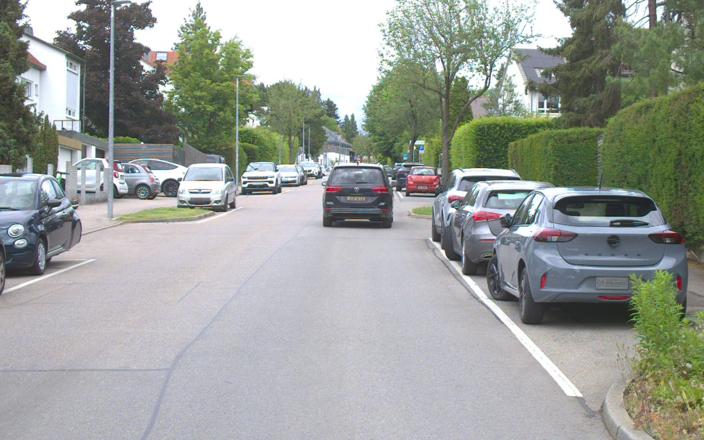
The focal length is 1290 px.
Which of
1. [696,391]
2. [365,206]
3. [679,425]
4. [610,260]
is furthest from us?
[365,206]

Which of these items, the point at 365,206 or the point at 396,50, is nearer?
the point at 365,206

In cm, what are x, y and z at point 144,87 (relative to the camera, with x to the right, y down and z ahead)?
(-1256, -797, 7833)

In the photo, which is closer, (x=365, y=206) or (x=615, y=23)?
(x=365, y=206)

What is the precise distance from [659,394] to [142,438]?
3590mm

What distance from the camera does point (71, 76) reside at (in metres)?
70.1

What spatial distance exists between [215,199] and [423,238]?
1590cm

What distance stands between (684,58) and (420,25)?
8346 millimetres

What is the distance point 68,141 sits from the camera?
46.6 metres

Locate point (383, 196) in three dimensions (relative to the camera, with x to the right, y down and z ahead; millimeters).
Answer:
(773, -572, 32077)

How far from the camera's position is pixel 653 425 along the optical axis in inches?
300

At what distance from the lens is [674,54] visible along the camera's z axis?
34262 millimetres

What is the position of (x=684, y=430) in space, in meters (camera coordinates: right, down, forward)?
(2.01, 1.27, 7.85)

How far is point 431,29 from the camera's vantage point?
130ft

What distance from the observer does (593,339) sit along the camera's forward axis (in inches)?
496

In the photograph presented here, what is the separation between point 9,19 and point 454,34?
13.6 meters

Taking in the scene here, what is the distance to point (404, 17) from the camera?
135 ft

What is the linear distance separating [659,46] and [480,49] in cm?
556

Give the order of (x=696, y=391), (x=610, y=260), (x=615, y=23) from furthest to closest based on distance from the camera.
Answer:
1. (x=615, y=23)
2. (x=610, y=260)
3. (x=696, y=391)

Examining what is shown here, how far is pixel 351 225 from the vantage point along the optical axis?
106ft

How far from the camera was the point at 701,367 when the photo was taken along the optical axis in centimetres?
926

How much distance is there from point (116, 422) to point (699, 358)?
161 inches

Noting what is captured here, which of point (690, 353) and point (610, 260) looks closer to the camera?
point (690, 353)
